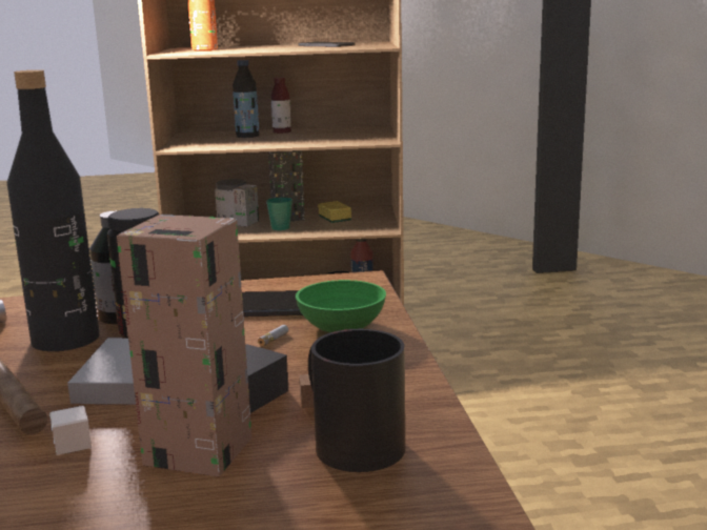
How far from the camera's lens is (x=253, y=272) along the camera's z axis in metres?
2.489

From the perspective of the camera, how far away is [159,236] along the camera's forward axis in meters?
0.642

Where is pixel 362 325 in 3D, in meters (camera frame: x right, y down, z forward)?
(0.010, 0.068, 0.960)

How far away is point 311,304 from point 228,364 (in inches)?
12.88

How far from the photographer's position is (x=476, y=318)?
283.8 cm

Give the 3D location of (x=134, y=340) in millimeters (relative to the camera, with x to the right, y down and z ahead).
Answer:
(-172, 59, 673)

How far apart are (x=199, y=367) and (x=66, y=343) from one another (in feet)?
1.134

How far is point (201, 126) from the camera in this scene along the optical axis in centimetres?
235.9

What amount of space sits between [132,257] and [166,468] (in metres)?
0.181

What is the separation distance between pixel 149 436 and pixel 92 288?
31.6 centimetres

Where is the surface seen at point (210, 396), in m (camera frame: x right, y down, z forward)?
(-0.111, 0.103, 0.667)

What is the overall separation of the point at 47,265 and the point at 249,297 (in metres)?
0.258

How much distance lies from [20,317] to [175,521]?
0.521 m

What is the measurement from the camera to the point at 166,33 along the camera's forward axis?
224.8 centimetres

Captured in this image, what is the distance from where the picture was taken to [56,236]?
2.986ft

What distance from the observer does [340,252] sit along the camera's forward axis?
2.478m

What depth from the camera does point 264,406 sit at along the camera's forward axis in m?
0.806

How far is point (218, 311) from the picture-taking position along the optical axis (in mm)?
666
